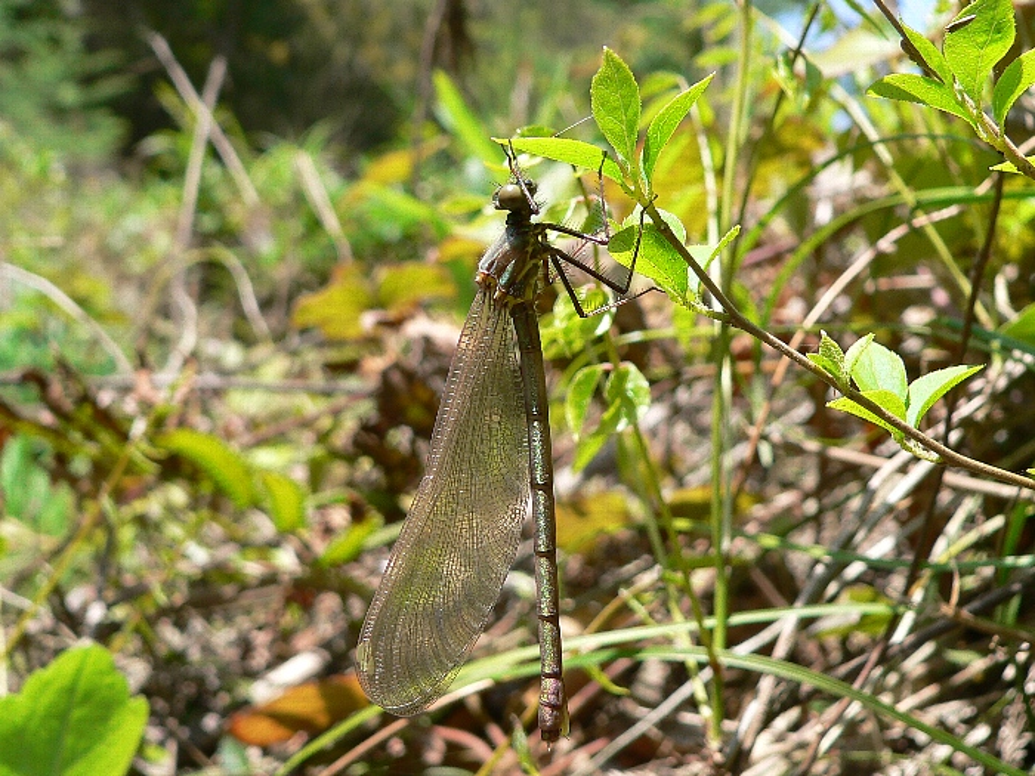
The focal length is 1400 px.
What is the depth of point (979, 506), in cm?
19.8
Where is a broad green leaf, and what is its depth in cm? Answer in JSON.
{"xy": [567, 152], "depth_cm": 14.5}
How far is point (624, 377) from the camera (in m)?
0.17
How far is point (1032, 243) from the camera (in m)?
0.21
